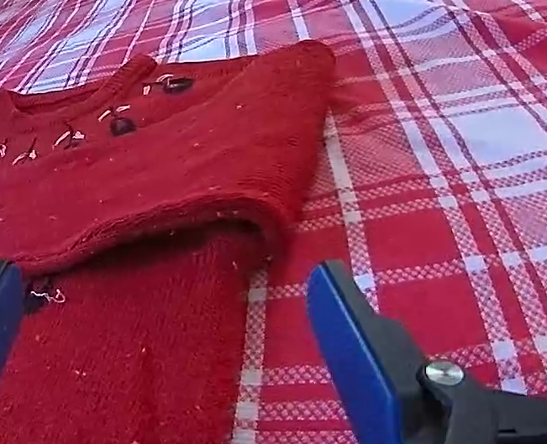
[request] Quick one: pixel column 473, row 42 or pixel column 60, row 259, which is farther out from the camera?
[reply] pixel column 473, row 42
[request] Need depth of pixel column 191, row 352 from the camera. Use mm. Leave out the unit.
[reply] 173
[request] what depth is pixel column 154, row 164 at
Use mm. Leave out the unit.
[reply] 260
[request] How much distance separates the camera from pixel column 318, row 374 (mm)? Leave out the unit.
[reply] 162
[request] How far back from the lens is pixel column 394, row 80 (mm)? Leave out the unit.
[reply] 290
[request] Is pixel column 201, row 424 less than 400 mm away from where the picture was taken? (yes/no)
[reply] yes
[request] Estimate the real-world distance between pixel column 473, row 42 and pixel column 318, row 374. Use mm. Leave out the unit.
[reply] 233
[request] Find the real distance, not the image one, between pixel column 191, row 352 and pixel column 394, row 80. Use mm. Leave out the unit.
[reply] 198
